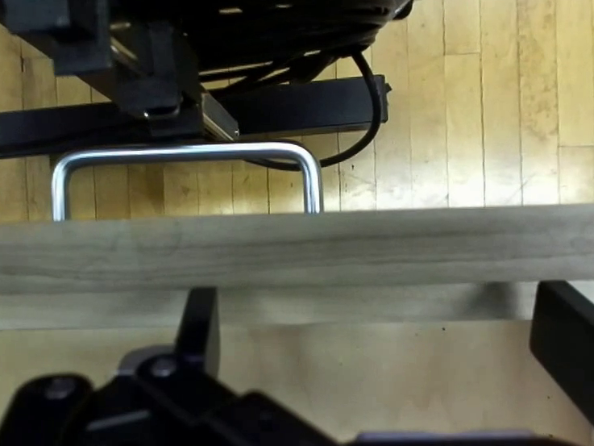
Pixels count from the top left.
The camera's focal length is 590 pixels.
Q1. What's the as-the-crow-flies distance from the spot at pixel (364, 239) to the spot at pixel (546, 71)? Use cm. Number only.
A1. 91.9

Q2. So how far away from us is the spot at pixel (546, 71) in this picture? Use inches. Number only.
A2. 37.8

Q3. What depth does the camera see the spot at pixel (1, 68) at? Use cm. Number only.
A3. 97.1

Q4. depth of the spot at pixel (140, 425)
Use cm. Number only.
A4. 10.4

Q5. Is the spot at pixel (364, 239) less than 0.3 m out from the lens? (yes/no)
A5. Yes

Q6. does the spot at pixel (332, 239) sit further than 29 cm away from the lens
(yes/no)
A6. No

